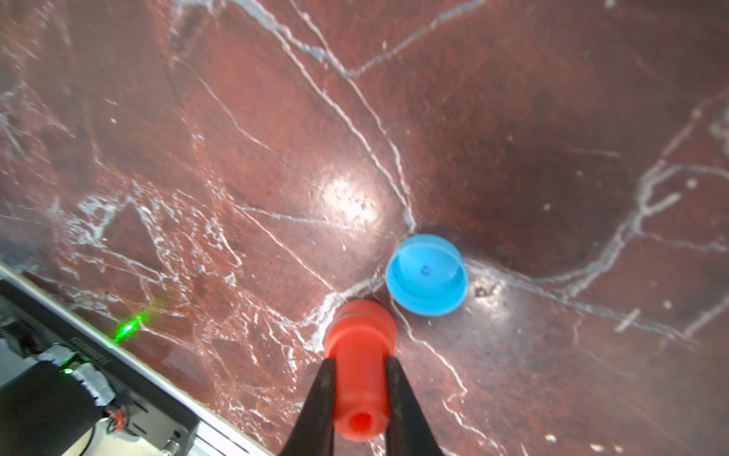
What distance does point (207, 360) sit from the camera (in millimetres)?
166

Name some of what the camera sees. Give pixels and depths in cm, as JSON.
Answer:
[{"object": "blue cap", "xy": [426, 274], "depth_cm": 9.1}, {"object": "red stamp", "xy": [361, 336], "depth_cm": 9.0}]

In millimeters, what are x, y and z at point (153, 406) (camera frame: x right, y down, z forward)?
(-155, 128, 192)

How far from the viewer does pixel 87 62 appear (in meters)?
0.102

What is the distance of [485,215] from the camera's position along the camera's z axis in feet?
0.260

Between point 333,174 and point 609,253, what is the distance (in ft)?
0.281

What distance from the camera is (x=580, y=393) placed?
3.68 inches

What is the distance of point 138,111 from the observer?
0.104m

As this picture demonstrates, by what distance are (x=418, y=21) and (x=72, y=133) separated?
161 millimetres

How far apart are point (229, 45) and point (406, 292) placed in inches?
3.87

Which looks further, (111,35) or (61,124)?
(61,124)

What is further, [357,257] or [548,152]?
[357,257]

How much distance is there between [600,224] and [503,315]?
3.9cm

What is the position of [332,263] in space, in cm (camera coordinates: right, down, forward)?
(-1.1, 1.5, 10.4)

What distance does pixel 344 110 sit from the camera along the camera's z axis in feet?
0.262

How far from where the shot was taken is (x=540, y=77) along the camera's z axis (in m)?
0.063

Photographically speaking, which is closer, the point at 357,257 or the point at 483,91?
the point at 483,91

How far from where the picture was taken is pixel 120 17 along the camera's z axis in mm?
90
